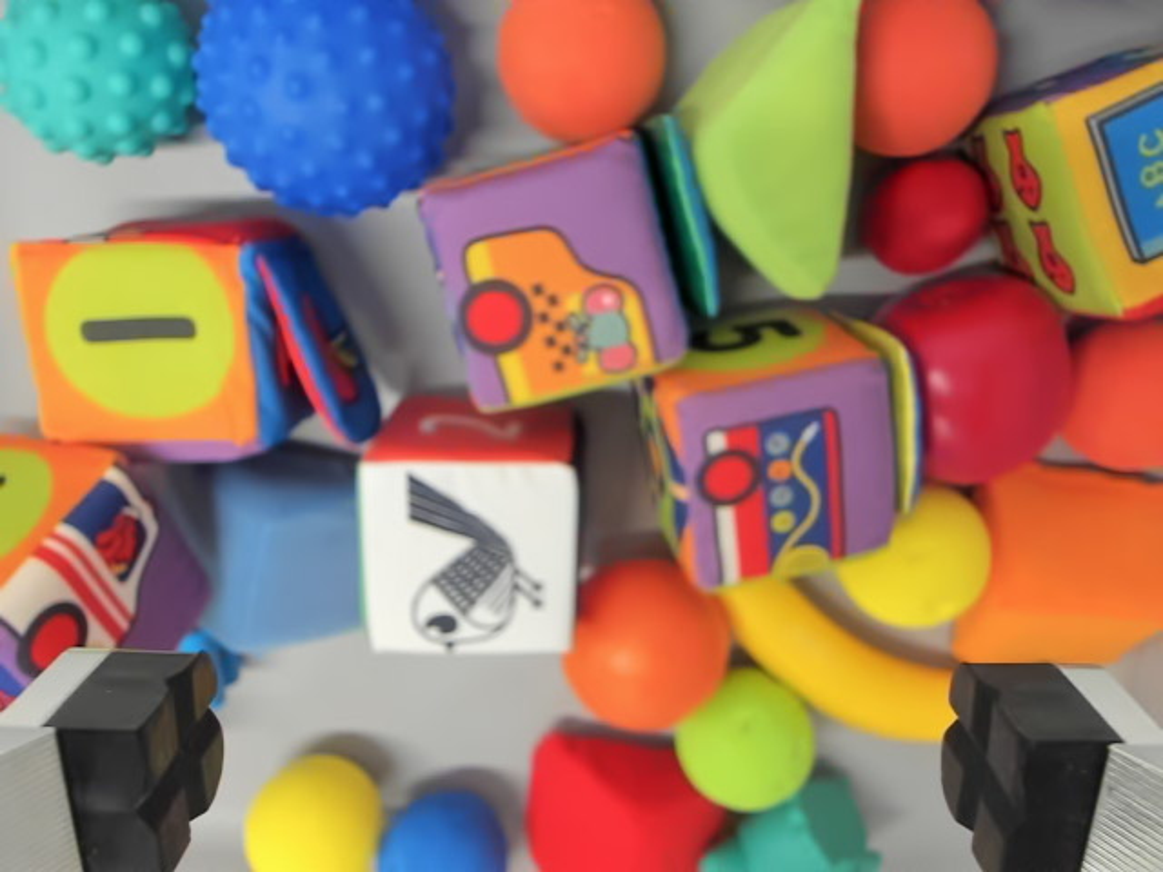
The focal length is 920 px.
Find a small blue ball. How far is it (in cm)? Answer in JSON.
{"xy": [442, 836], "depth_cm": 41.8}
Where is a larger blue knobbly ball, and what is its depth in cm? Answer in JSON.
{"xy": [324, 95], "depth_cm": 28.7}
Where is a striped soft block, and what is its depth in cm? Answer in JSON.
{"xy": [68, 564], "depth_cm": 29.1}
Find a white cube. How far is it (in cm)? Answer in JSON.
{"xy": [469, 531], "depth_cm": 33.4}
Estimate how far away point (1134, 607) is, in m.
0.389
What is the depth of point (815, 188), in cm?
29.7
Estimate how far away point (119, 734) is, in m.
0.093
